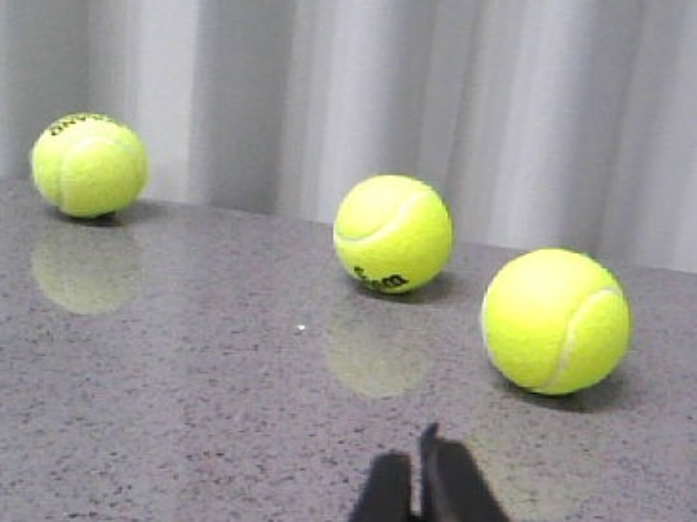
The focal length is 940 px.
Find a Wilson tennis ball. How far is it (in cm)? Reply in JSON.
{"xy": [393, 220], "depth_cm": 51.1}
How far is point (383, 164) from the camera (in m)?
0.66
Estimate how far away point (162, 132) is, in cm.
66.0
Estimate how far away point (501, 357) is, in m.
0.41
